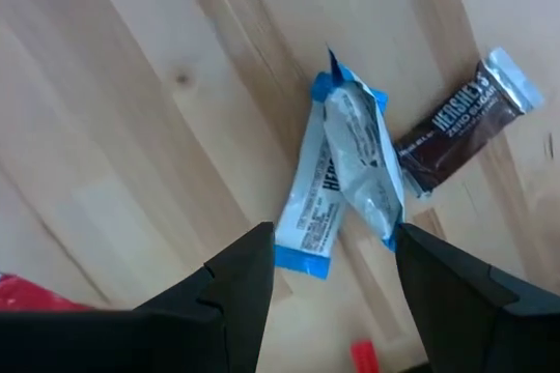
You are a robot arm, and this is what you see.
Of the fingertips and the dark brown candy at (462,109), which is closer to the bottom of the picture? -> the fingertips
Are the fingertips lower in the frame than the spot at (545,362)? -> no
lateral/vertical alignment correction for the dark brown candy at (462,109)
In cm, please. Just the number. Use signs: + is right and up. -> (5.4, 3.5)
